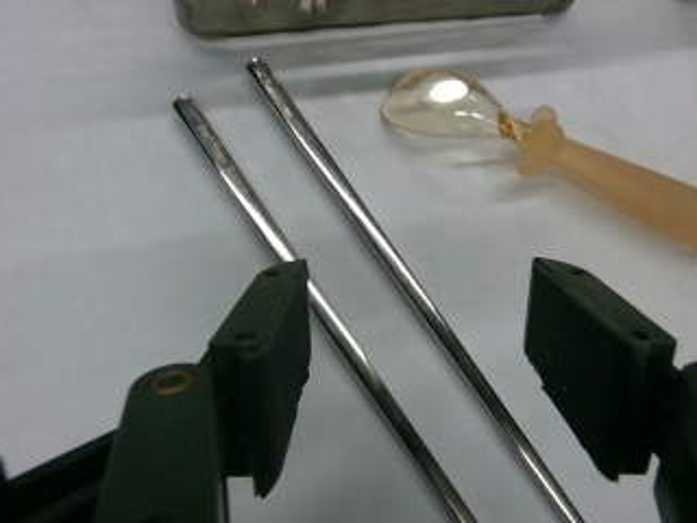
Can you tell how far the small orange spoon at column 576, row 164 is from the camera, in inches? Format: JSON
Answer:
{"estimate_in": 5.9}
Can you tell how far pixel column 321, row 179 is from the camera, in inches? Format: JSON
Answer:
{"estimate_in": 6.0}
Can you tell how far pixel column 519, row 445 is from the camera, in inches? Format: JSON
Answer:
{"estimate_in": 5.3}
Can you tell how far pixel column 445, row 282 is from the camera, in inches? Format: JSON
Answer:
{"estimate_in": 5.8}
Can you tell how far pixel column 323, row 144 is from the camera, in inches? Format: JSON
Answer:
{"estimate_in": 6.2}
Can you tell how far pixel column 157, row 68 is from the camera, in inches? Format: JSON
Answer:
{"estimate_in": 6.2}
